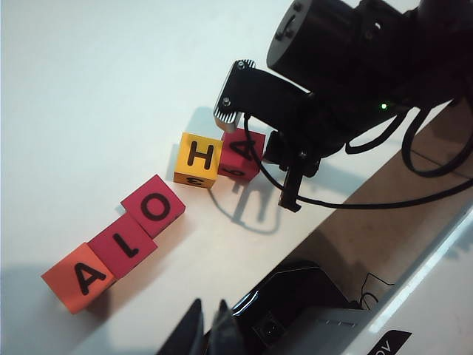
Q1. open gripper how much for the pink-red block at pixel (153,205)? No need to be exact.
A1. 5cm

